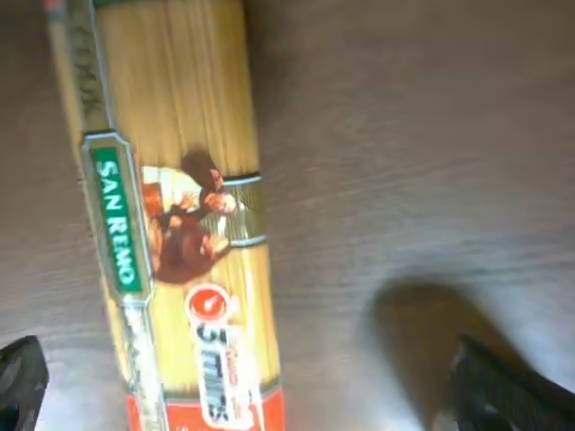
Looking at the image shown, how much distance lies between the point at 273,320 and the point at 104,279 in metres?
0.084

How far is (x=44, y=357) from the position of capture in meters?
0.079

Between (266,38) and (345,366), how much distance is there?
170 millimetres

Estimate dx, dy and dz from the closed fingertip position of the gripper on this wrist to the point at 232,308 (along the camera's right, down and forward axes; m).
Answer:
(-0.016, 0.008, 0.082)

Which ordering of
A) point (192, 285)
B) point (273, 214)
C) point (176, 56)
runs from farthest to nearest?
point (273, 214) → point (192, 285) → point (176, 56)

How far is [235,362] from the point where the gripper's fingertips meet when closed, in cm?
9.5

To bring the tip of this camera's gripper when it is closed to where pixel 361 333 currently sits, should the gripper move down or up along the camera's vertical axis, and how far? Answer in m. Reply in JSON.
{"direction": "down", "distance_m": 0.027}

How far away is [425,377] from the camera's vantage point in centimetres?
20.9

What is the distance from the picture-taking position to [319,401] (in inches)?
8.52

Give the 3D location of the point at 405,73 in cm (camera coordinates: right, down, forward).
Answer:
(5.2, -6.3, 17.7)

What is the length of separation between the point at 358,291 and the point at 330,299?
0.015 metres

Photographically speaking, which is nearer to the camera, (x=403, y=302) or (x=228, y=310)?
(x=228, y=310)

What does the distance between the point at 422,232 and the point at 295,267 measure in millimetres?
63

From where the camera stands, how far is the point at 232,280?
174mm

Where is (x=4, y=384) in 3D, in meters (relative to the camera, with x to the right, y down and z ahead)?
(-0.052, 0.031, 0.066)

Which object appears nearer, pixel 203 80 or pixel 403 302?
pixel 203 80

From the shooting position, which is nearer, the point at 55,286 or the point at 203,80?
the point at 203,80

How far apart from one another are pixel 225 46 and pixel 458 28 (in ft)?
0.327

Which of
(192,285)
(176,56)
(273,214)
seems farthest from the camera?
(273,214)

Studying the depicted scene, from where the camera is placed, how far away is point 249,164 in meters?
0.168

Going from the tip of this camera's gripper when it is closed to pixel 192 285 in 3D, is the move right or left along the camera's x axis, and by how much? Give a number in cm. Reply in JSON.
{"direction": "left", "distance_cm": 3.4}

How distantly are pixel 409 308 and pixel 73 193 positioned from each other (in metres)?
0.184

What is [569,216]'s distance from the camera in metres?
0.187

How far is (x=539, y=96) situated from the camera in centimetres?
17.7

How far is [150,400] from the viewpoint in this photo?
0.189m

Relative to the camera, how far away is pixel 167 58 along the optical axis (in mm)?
153

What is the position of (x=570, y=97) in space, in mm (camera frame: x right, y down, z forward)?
(120, -50, 176)
